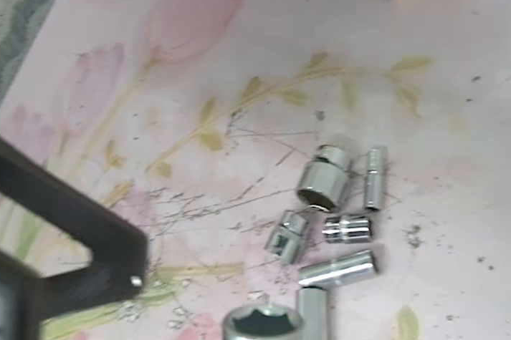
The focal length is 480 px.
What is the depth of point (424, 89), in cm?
31.6
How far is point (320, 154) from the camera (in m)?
0.31
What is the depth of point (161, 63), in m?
0.46
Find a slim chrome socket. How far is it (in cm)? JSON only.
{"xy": [352, 267], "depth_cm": 29.0}
